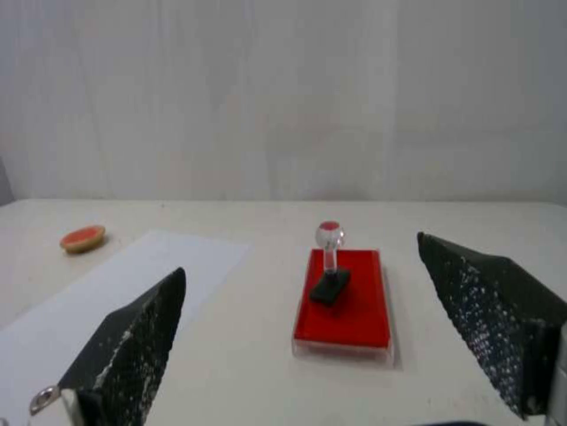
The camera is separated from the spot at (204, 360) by 26.2 cm.
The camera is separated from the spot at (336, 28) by 45.2 cm.
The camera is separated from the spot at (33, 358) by 28.3 cm.
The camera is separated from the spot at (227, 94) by 52.0 cm.
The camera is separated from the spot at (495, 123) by 43.9 cm.
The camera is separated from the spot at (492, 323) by 8.2 cm.
